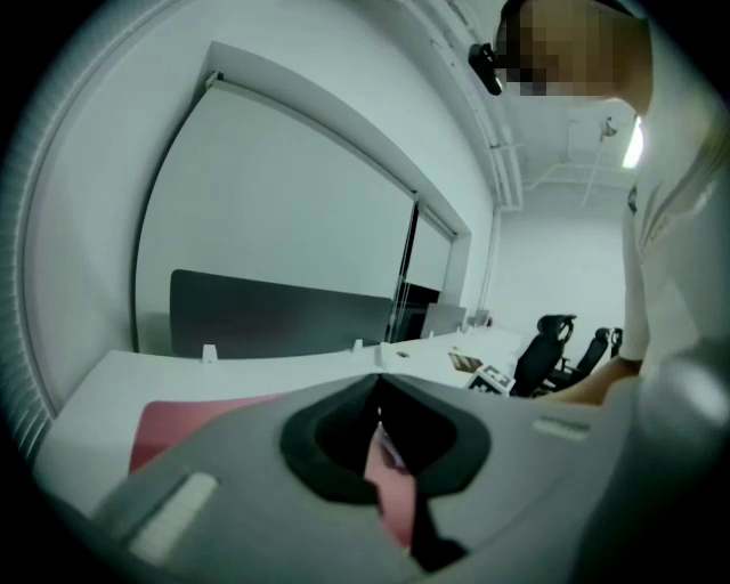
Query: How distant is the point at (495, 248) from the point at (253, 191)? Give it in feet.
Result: 9.7 feet.
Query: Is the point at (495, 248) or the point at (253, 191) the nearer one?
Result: The point at (253, 191).
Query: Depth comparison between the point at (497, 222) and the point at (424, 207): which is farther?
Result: The point at (497, 222).
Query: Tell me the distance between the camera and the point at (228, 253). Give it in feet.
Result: 1.7 feet.
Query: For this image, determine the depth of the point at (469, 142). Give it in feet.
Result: 4.6 feet.
